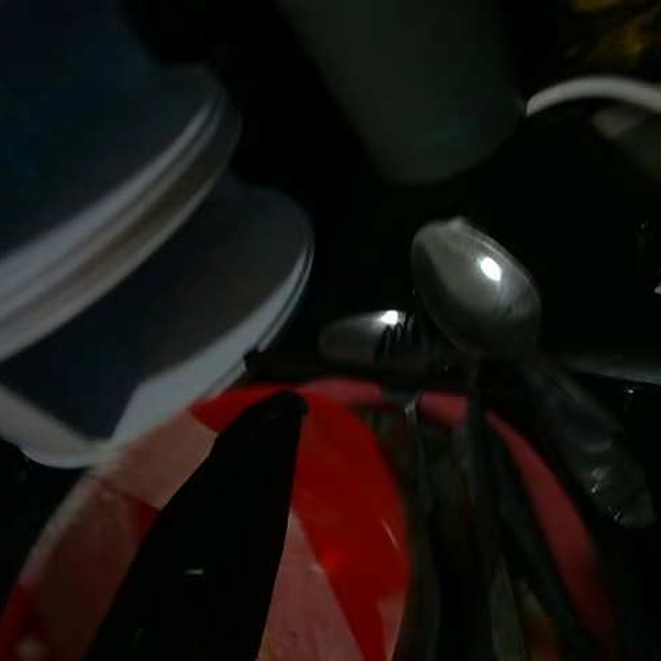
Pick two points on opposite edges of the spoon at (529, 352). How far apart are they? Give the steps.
Actual size ~ 13.6 cm
Edges: (419, 230), (645, 481)
Size in the image = sqrt((645 - 419)**2 + (481 - 230)**2) = 338 px
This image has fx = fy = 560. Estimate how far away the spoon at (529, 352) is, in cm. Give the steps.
Depth = focal length * actual size / size in the image = 560 * 13.6 / 338 = 22.5 cm
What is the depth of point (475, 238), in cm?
23.0
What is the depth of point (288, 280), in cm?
31.6
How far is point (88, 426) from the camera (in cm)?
27.0
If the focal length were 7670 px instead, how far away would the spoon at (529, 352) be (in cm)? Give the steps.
Depth = focal length * actual size / size in the image = 7670 * 13.6 / 338 = 308.6 cm
